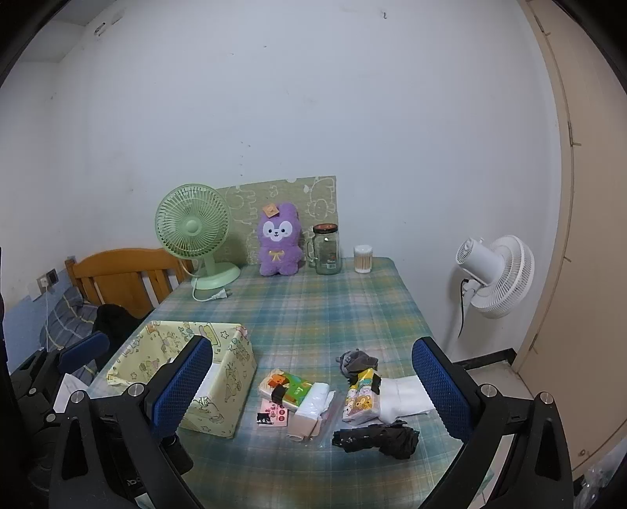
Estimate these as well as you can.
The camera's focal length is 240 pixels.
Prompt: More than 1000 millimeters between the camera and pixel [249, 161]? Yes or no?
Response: no

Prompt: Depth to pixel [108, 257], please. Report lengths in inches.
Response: 32.8 inches

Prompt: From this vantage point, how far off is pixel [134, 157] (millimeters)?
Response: 680 millimeters

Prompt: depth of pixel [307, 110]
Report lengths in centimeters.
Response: 62.9 centimeters

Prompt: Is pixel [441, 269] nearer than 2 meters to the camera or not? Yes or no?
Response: yes

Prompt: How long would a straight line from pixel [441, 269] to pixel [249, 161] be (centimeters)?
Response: 78.4 centimeters

